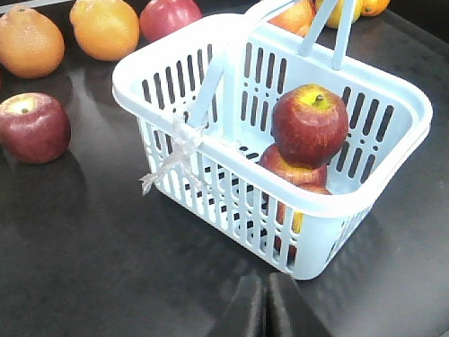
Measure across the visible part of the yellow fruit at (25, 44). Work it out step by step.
Actual span ≈ 8.8 cm
Edge pixels: (5, 65), (50, 20)
Span in the image = √((50 − 5)² + (65 − 20)²) = 64 px
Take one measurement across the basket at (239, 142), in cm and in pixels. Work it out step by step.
Actual span ≈ 22.2 cm
Edge pixels: (188, 210), (316, 41)
Span in the image = √((316 − 188)² + (210 − 41)²) = 212 px
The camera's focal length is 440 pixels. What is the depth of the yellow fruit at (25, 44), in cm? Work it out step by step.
Distance from the camera = focal length × actual span / span in the image = 440 × 8.8 / 64 = 60.5 cm
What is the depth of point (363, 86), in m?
0.44
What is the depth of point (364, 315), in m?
0.42
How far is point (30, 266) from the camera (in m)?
0.43
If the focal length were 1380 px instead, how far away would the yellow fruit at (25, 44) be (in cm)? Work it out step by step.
Distance from the camera = focal length × actual span / span in the image = 1380 × 8.8 / 64 = 189.8 cm
